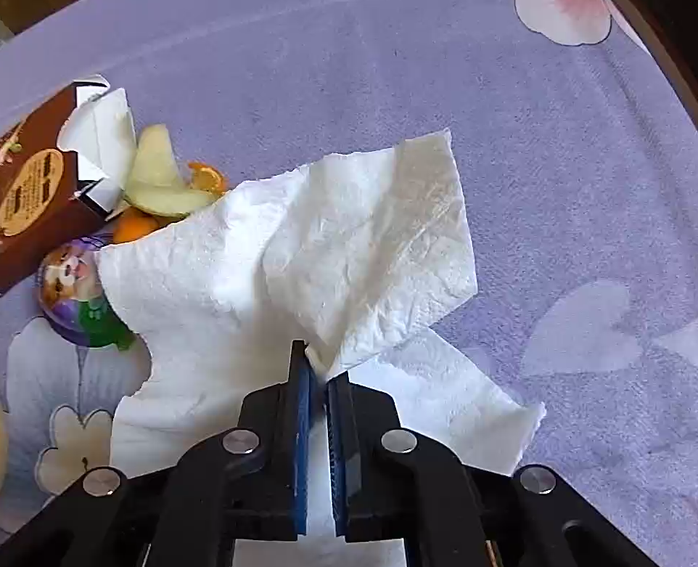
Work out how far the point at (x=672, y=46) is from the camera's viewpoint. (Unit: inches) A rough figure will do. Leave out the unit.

24

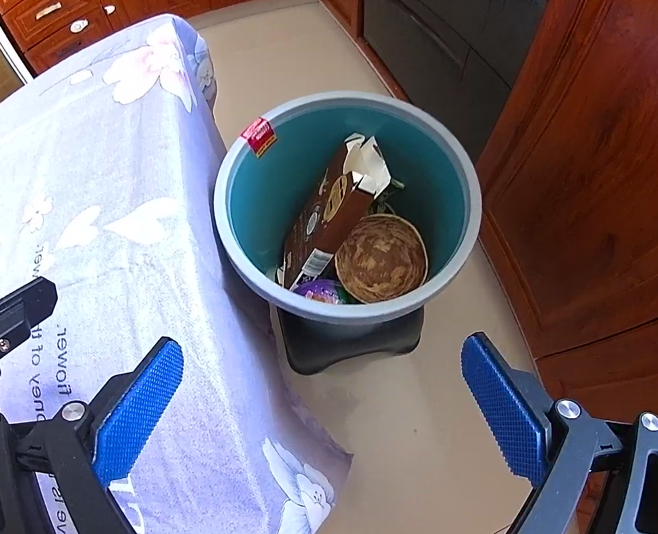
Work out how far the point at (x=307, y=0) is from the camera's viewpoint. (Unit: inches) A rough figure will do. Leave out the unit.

44

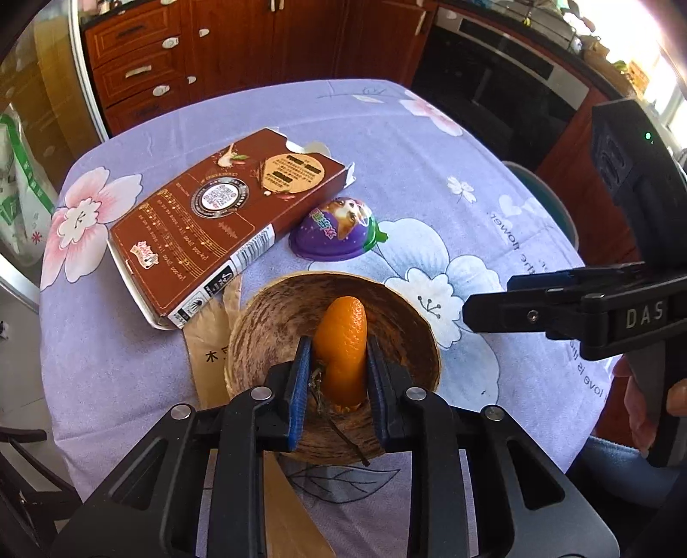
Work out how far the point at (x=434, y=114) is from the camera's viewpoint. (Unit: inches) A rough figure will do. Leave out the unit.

14

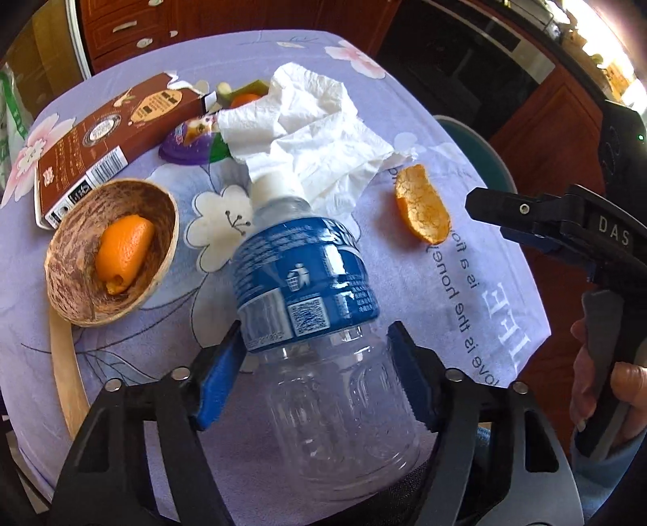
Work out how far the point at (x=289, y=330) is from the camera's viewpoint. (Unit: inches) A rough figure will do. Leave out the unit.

4

